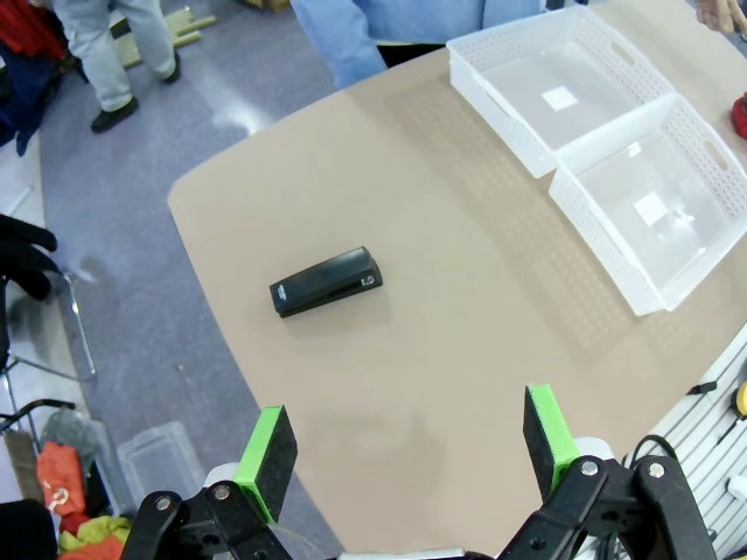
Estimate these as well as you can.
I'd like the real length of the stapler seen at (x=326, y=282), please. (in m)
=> 0.115 meters.
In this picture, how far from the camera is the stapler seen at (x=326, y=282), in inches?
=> Depth: 17.0 inches.
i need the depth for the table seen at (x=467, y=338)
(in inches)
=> I'd say 17.7 inches.
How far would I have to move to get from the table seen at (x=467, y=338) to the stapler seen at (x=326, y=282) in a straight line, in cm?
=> I get 16.3 centimeters.
